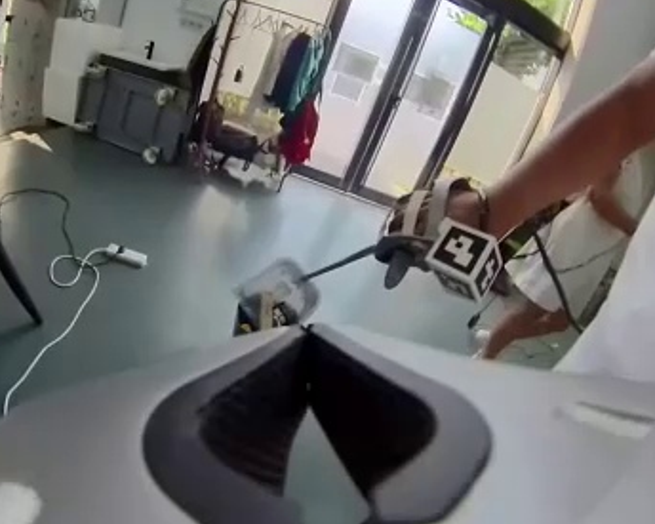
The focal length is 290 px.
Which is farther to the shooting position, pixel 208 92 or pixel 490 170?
pixel 490 170

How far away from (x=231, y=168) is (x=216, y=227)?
1.079 m

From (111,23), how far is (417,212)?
128.95 inches

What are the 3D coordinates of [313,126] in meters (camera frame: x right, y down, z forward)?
(-0.115, -1.214, 2.395)

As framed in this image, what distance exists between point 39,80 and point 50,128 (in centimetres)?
61.2

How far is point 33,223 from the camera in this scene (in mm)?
1046

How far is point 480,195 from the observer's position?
14.65 inches

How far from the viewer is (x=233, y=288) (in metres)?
1.418

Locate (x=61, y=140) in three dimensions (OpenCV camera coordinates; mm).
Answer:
(-2244, -910, 1686)

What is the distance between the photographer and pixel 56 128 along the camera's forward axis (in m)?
1.780

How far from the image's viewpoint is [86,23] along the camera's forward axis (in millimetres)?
1417

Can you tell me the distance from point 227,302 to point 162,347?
15.09 inches

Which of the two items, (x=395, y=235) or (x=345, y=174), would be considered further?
(x=345, y=174)

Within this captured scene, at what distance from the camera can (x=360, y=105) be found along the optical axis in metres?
2.631

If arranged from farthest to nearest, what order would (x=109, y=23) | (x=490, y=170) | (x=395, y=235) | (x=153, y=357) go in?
1. (x=490, y=170)
2. (x=109, y=23)
3. (x=153, y=357)
4. (x=395, y=235)

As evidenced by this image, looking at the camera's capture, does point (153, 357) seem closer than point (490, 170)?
Yes

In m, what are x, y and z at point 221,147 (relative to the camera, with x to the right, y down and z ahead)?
(-0.966, -1.021, 2.359)

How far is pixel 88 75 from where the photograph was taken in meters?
1.678

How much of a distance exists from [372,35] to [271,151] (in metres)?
1.550

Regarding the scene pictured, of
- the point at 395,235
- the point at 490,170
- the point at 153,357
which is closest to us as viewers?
the point at 395,235

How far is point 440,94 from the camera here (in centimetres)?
255.8

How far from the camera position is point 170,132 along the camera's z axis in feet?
6.558

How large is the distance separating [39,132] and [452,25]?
4.097 m
